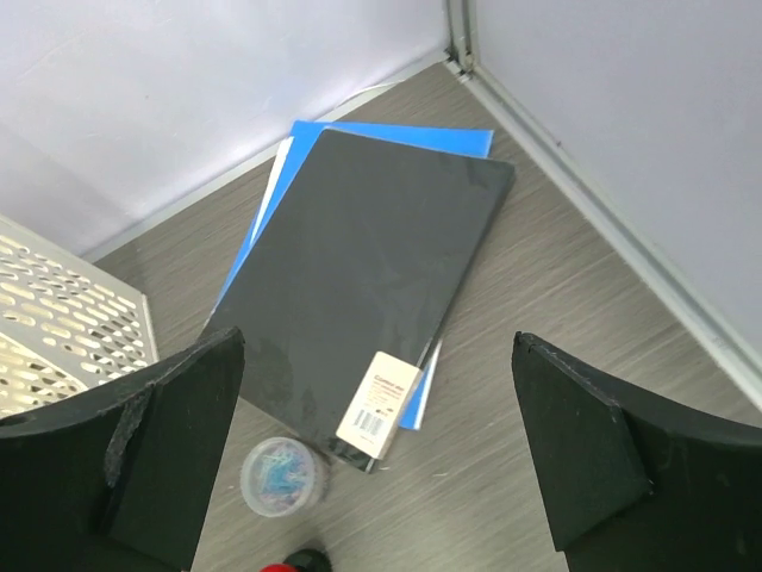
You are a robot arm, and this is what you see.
**Question:** How far are you from the dark notebook? Measure from the fingertips.
a) 1448 millimetres
b) 305 millimetres
c) 3154 millimetres
d) 664 millimetres
**Answer:** b) 305 millimetres

